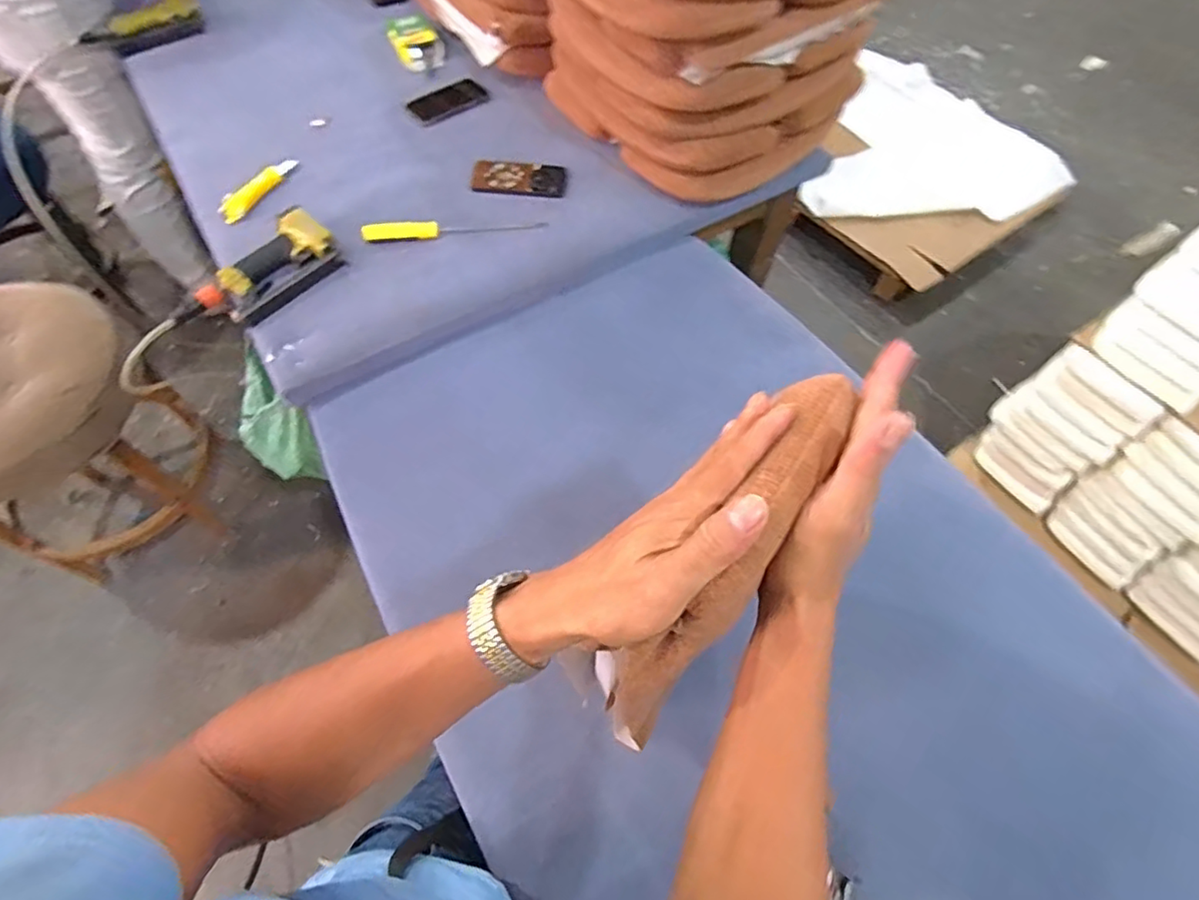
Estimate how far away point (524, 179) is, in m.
1.025
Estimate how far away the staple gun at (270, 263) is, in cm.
88.3
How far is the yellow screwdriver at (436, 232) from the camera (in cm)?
93.8
